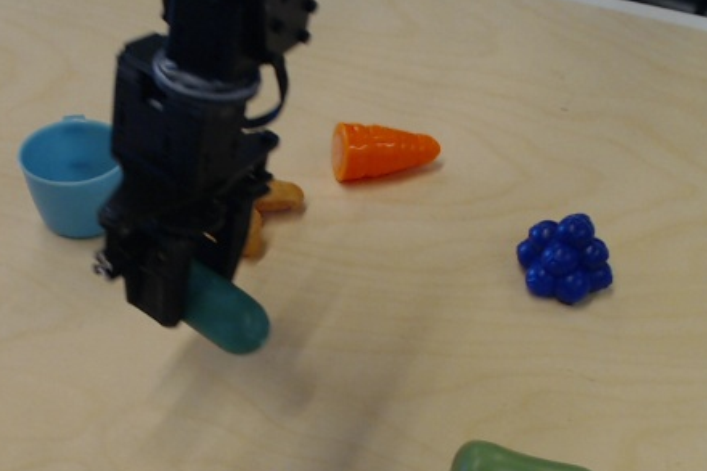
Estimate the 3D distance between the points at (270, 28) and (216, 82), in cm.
2.8
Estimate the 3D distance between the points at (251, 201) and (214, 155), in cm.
4.3
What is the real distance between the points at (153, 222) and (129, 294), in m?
0.05
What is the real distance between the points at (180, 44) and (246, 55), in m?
0.02
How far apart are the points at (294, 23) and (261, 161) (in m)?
0.08
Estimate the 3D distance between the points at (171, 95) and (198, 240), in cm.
9.1
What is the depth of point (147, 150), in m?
0.39
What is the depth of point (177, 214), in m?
0.40
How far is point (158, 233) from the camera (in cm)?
38.4
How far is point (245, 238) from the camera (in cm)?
42.7
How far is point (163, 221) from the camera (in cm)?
38.6
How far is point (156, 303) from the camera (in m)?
0.42
